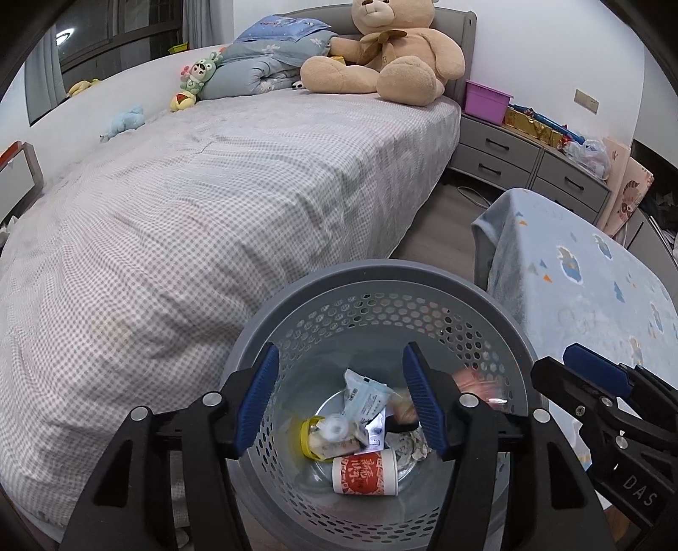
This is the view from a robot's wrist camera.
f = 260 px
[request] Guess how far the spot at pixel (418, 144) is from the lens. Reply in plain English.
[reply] Its depth is about 58.6 cm.
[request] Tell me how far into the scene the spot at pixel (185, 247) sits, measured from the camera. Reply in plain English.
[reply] Estimated at 21.3 cm.
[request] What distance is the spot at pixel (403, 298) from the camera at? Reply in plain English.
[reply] Looks like 26.4 cm.
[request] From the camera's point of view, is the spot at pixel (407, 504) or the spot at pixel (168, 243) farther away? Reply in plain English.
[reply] The spot at pixel (407, 504), it's more distant.
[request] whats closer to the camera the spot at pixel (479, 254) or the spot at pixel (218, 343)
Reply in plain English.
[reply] The spot at pixel (218, 343) is the nearer one.
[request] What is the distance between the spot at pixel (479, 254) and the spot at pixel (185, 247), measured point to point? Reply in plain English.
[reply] Approximately 65.5 cm.
